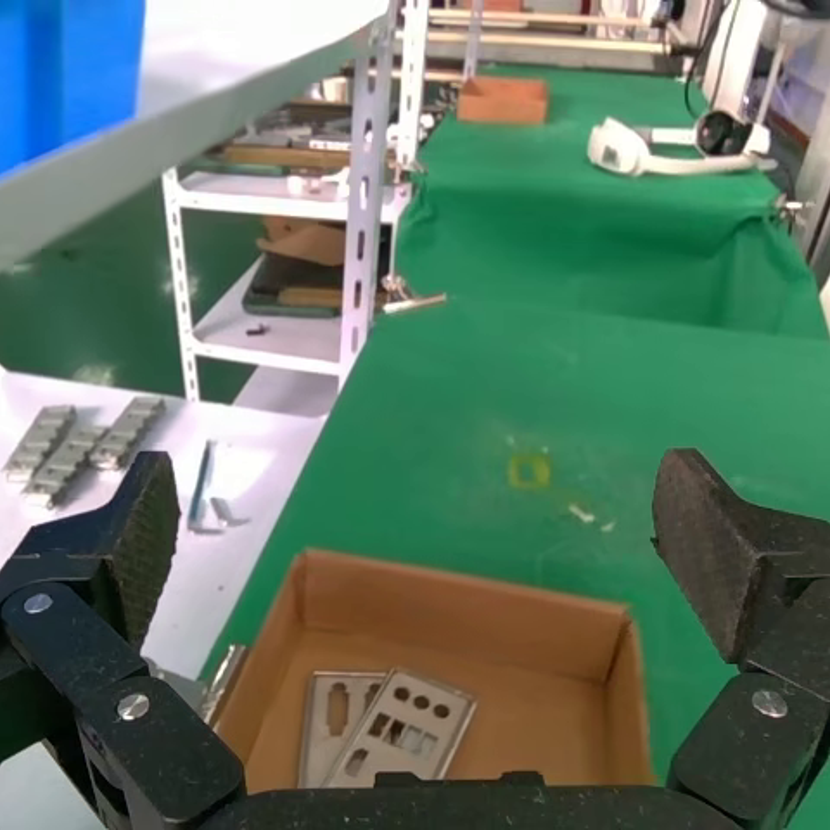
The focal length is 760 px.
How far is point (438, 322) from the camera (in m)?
0.755
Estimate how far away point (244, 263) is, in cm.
281.3
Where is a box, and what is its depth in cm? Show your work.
Pixel: (535, 649)
Edges: (243, 672), (641, 665)
Apparent size = √((641 - 243)² + (672 - 665)²) = 398 px
True size ≈ 19.2 cm
Distance = focal length × true size / apparent size = 760 × 19.2 / 398 = 36.7 cm
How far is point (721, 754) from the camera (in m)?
0.078
